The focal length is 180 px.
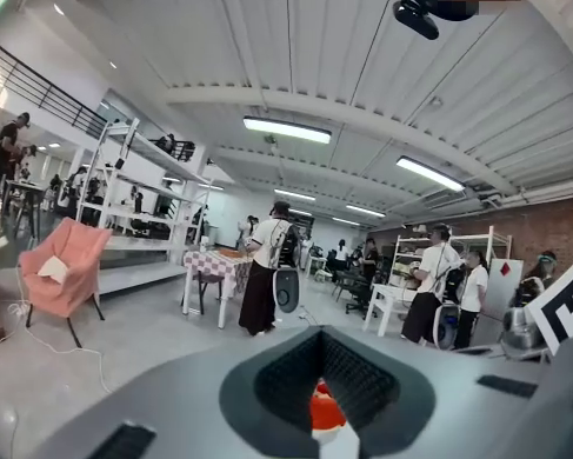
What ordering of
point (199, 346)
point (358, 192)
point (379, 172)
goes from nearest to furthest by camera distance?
point (199, 346) < point (379, 172) < point (358, 192)

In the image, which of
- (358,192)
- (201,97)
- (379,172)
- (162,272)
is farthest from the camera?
(358,192)

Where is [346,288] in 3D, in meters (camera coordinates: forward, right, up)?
(3.164, 1.144, -1.160)

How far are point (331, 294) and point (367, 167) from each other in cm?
292.2

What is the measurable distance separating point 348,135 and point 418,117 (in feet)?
3.358

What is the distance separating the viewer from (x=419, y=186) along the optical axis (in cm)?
297.6

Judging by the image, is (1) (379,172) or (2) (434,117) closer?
(2) (434,117)

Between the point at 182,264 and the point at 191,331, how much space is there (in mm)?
2275

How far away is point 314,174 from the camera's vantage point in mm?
3738

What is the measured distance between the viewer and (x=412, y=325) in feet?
4.145

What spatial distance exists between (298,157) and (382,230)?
3067 mm

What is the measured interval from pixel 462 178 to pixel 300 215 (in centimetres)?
398.9

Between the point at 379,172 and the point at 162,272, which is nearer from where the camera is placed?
the point at 162,272

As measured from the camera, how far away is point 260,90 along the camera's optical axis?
173.7cm

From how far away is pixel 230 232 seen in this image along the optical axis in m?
5.198

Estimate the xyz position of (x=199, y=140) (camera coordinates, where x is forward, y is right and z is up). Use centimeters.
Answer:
(312.7, -169.3, 168.6)

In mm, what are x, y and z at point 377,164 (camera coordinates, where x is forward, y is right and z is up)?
(2811, 1586, 1205)

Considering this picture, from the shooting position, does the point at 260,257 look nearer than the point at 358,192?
Yes

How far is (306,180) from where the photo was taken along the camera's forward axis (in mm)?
4458

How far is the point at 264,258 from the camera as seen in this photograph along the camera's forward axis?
5.961 feet

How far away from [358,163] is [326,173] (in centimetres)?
75.0

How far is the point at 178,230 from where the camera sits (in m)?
3.188

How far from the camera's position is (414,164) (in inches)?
71.59
